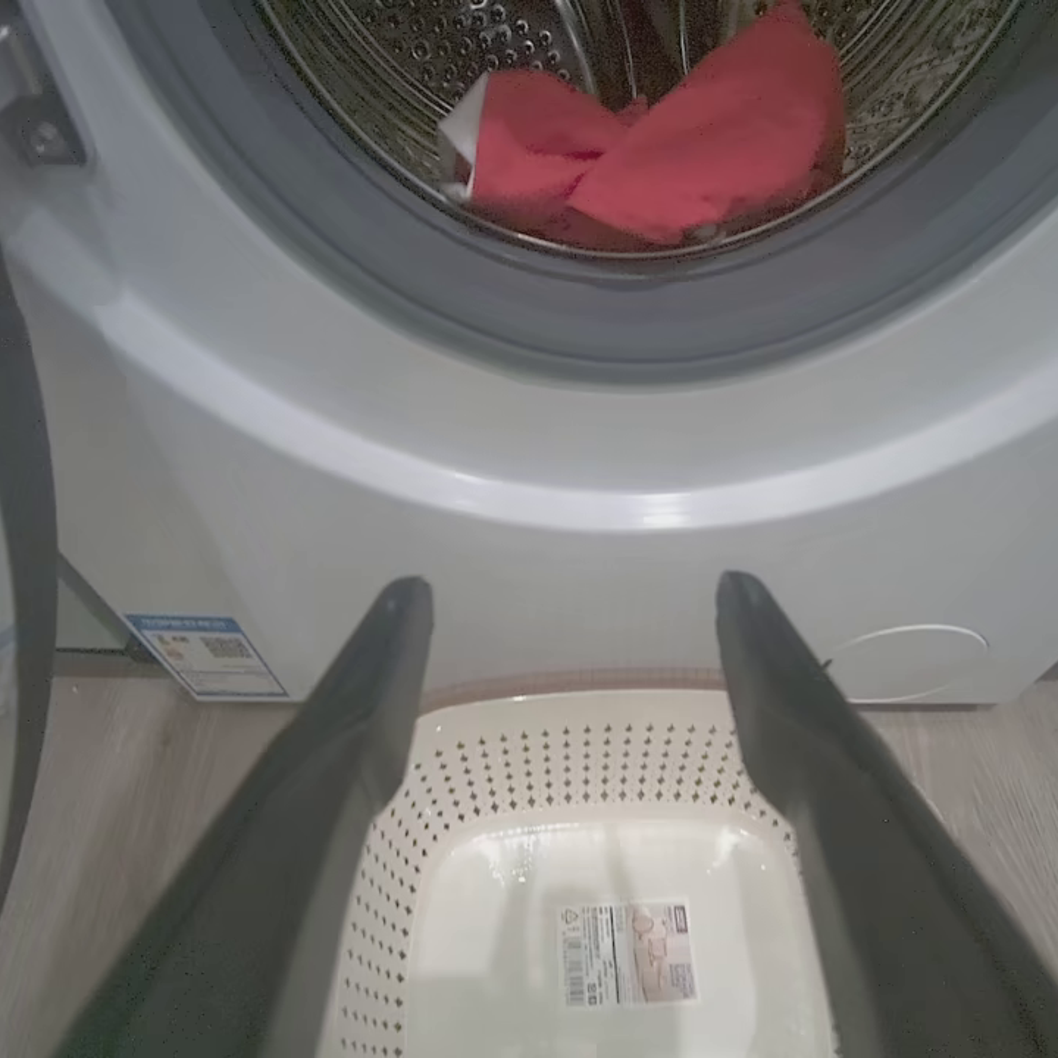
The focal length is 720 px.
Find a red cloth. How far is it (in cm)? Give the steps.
Location: (592, 178)
Opposite edges: (472, 185), (841, 97)
Apparent size = √((841 - 472)² + (185 - 97)²) = 379 px
Real size ≈ 16.8 cm
Distance = focal length · real size / apparent size = 720 · 16.8 / 379 = 31.9 cm
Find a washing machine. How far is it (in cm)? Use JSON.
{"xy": [913, 398], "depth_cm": 33.5}
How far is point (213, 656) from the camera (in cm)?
49.2
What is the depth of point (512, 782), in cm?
49.4
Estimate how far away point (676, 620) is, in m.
0.448
